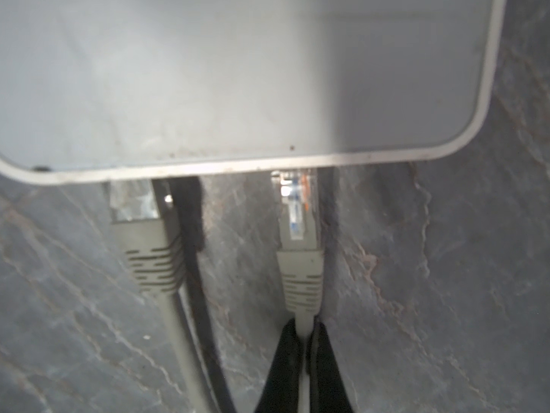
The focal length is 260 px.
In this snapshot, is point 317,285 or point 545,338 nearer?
point 317,285

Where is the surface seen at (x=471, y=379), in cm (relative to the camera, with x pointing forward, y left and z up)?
(10.7, -8.7, -7.1)

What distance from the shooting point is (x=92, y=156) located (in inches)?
2.29

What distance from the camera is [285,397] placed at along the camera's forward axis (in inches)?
2.52

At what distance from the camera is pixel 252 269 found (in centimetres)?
8.9

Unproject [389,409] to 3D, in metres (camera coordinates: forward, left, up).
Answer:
(0.113, -0.052, -0.085)

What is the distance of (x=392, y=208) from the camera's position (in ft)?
0.264

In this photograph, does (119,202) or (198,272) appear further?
(198,272)

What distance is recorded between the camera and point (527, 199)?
7.8 cm

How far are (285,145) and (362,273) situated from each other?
0.056 meters

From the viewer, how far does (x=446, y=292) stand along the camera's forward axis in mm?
92

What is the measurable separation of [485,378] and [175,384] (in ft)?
0.431

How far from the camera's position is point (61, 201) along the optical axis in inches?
3.23

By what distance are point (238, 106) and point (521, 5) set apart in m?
0.081

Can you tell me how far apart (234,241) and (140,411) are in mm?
82

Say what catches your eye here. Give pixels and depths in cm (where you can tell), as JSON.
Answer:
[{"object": "switch", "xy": [209, 73], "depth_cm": 5.2}, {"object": "plug", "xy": [296, 210]}]

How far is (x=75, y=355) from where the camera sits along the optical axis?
0.336ft
